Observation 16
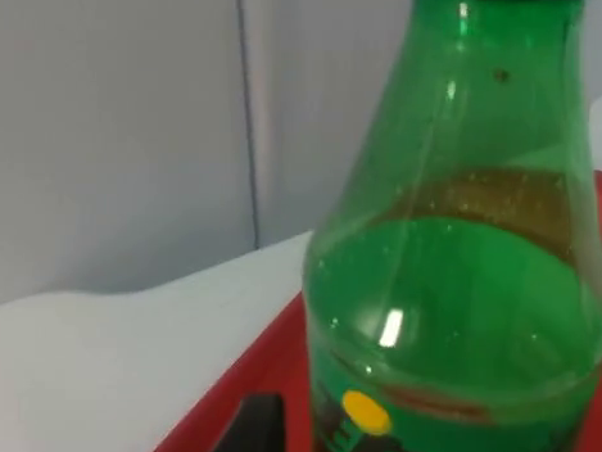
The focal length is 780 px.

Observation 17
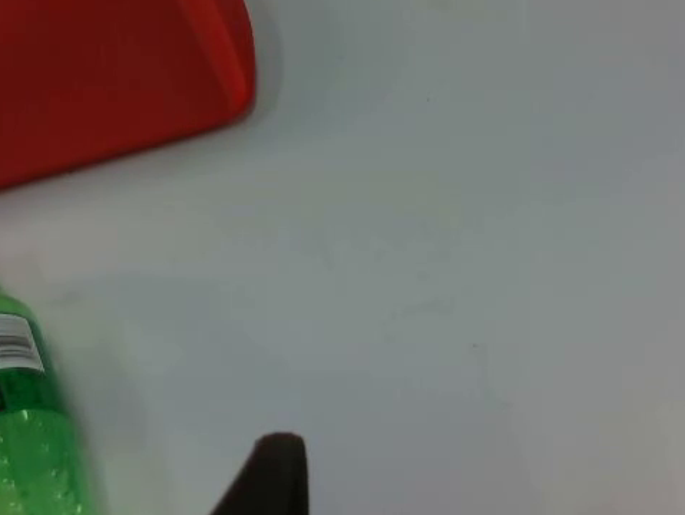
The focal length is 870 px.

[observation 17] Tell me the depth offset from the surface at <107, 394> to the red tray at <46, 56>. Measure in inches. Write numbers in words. seven inches
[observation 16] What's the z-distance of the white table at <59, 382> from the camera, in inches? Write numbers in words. fourteen inches
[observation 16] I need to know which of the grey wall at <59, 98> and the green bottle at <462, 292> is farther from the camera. the grey wall
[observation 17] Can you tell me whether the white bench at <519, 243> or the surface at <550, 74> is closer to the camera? the white bench at <519, 243>
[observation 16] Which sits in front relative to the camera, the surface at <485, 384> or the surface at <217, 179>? the surface at <485, 384>
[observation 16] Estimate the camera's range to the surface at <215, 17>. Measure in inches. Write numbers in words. fifteen inches
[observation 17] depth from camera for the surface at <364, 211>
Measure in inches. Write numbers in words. twenty-one inches
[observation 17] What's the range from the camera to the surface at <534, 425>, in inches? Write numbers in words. seventeen inches
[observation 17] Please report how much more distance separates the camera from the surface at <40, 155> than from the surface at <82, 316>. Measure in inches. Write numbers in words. three inches
